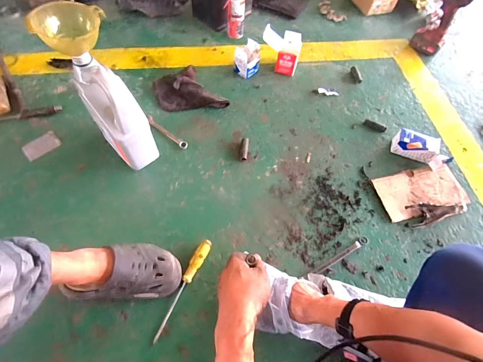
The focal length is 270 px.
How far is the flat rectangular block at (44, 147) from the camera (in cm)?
85.6
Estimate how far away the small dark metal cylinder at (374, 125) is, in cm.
95.1
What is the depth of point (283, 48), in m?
0.969
